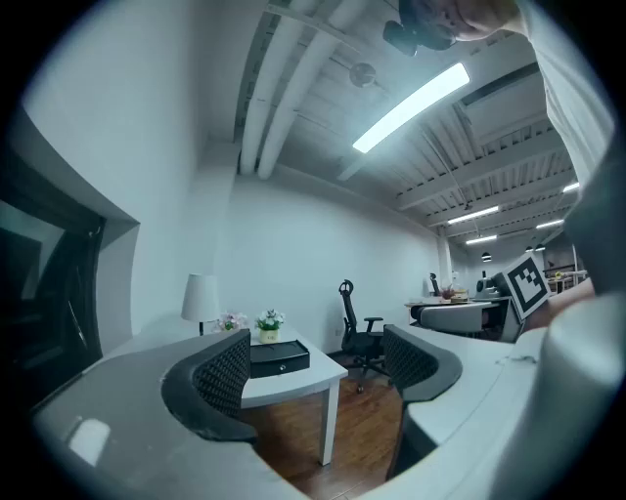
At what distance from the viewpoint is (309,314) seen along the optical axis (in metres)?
1.71

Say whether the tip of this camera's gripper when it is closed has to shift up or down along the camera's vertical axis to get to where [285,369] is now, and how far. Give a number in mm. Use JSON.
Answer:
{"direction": "down", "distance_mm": 401}

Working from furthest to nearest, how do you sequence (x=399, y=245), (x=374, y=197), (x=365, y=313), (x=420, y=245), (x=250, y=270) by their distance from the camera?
(x=420, y=245), (x=399, y=245), (x=374, y=197), (x=365, y=313), (x=250, y=270)

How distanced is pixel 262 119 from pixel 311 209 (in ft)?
3.94

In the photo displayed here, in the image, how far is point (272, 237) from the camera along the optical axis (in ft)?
5.43

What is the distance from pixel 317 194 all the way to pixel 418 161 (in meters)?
1.71

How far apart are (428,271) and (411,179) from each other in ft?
8.13

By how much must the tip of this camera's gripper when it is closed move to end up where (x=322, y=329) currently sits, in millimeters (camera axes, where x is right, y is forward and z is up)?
(94, 1635, -950)

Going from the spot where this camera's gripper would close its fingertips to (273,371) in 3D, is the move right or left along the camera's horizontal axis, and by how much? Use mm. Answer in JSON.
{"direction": "left", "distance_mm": 160}

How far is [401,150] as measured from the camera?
1.70m

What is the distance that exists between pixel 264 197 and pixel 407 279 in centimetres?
301.4

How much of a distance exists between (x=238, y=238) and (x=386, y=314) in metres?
2.57

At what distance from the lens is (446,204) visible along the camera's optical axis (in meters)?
2.78

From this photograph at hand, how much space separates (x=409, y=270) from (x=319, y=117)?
3135 mm

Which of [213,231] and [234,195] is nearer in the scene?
[213,231]

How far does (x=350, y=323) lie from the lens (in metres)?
1.38

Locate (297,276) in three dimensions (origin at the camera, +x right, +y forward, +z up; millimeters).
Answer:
(-195, 1722, -308)

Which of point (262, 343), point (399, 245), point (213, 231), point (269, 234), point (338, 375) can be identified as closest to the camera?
point (338, 375)

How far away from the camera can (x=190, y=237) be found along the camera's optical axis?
1078 millimetres

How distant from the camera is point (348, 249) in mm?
2128

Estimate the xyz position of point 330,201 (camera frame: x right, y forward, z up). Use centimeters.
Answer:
(23.4, 211.4, 73.4)

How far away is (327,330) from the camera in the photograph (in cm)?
177.5

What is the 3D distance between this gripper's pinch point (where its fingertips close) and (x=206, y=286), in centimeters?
54.2

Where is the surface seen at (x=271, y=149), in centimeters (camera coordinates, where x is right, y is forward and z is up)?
(-42.4, 126.3, 100.5)

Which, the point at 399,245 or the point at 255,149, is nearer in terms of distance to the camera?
the point at 255,149

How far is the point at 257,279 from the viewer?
151.1cm

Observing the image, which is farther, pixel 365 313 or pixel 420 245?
pixel 420 245
